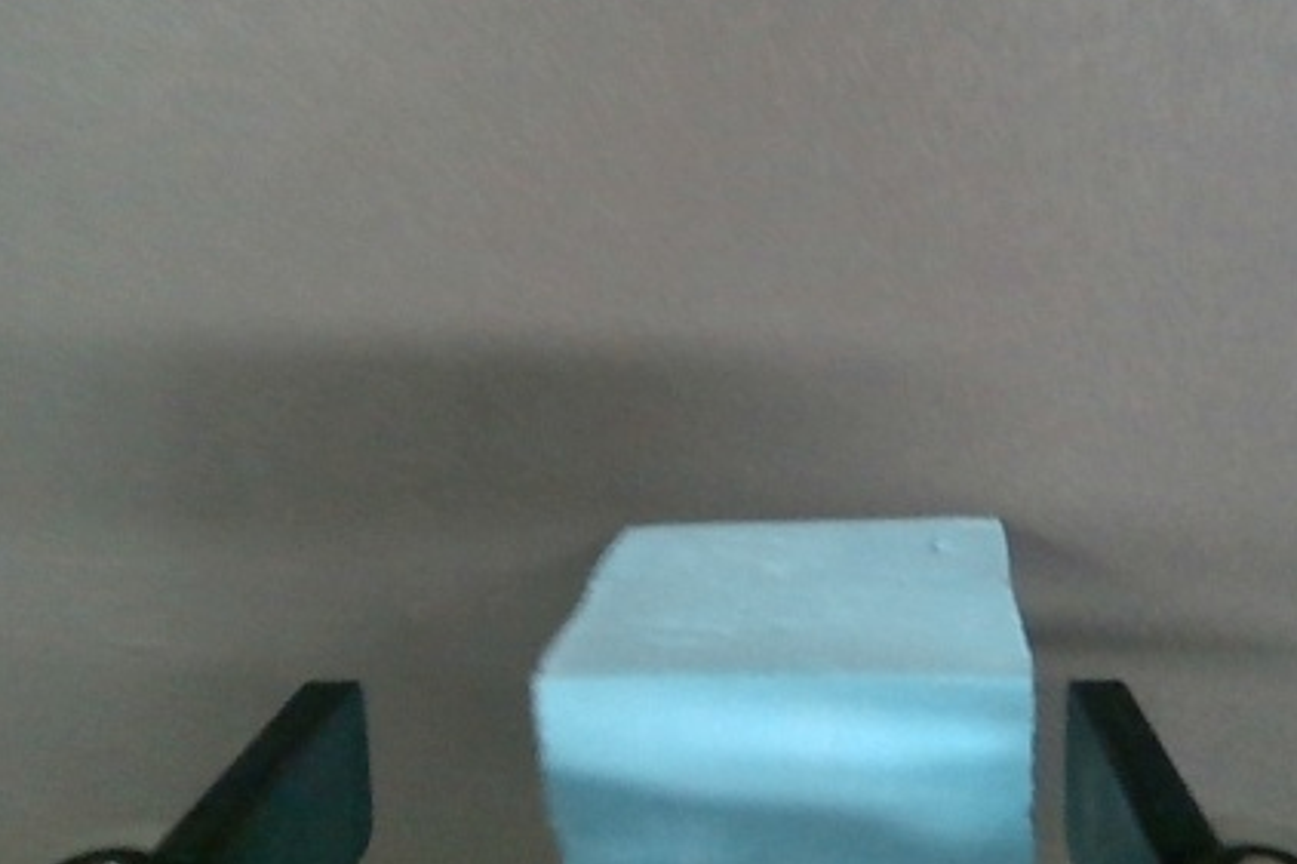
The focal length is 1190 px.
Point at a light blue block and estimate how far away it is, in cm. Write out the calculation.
Position in the image: (785, 711)
Edge pixels: (549, 783), (1032, 776)
Size in pixels = sqrt((1032 - 549)**2 + (783 - 776)**2) = 483 px
Actual size ~ 5.7 cm
Depth = focal length * actual size / size in pixels = 1190 * 5.7 / 483 = 14.0 cm
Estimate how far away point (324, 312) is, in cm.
20.1
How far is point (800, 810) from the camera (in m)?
0.139
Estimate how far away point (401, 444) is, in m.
0.203
